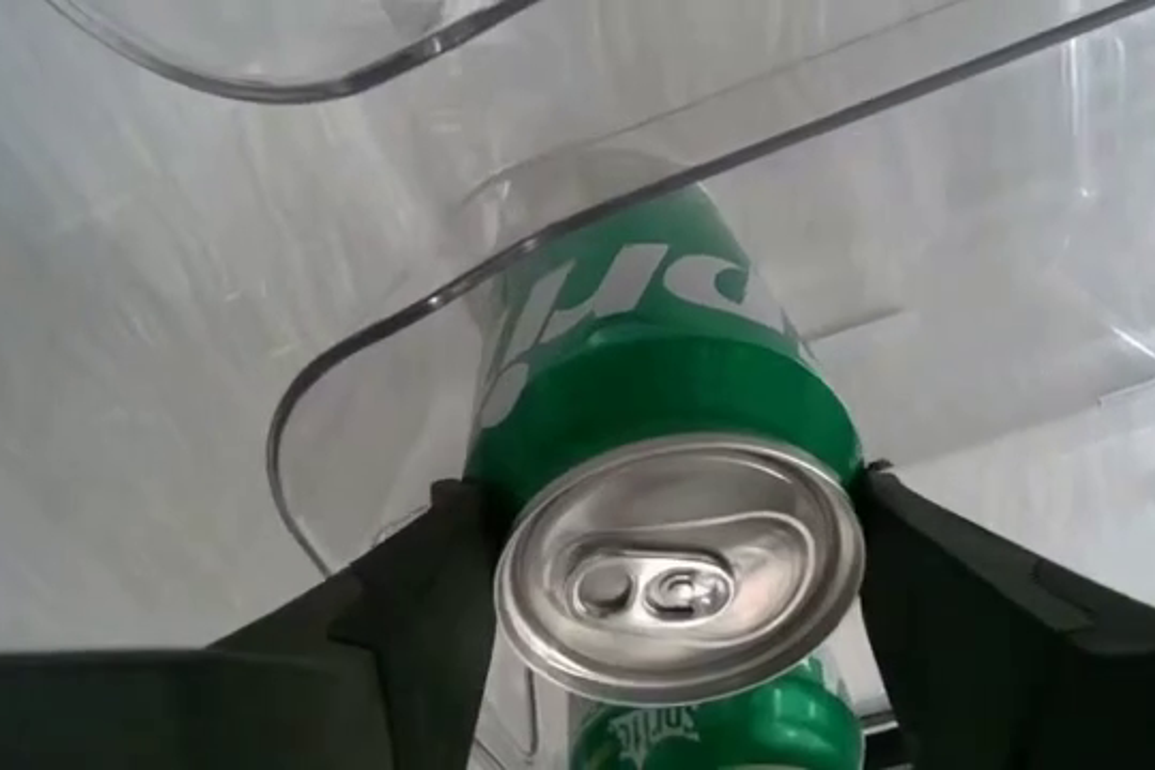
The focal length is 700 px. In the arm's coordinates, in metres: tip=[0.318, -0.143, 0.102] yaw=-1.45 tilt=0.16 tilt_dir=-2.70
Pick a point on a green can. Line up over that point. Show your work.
Green can: pixel (668, 445)
Spot straight below the gripper: (680, 506)
Error right in the image ~ -0.005 m
Error up in the image ~ 0.020 m
Image right, in the arm's axes = (cos(yaw), sin(yaw)) = (cos(-1.45), sin(-1.45)) = (0.121, -0.993)
Image up, in the arm's axes = (-sin(yaw), cos(yaw)) = (0.993, 0.121)
Move = error right * image right + error up * image up = -0.005 * (0.121, -0.993) + 0.020 * (0.993, 0.121) = (0.019, 0.007) m
New position = tip + move = (0.318, -0.143) + (0.019, 0.007) = (0.337, -0.136) m
Distance to move = sqrt(0.019**2 + 0.007**2) = 0.02025 m
Lined up to begin with (within 0.02 m)? 0.02025 >= 0.02, so no
